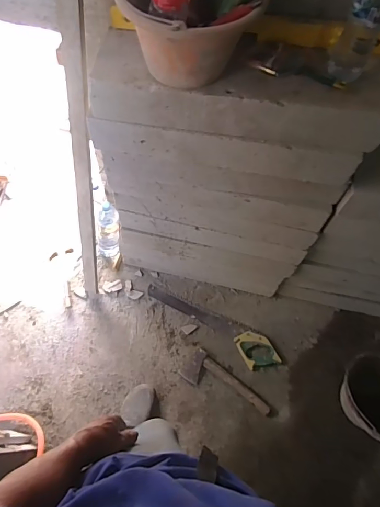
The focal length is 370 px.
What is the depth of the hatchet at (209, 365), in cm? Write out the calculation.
Edges: (190, 352), (269, 417)
Physical span ≈ 34.7 cm
Span in pixels = √((269 − 190)² + (417 − 352)²) = 102 px
Depth = focal length × physical span / span in pixels = 370 × 34.7 / 102 = 125.9 cm
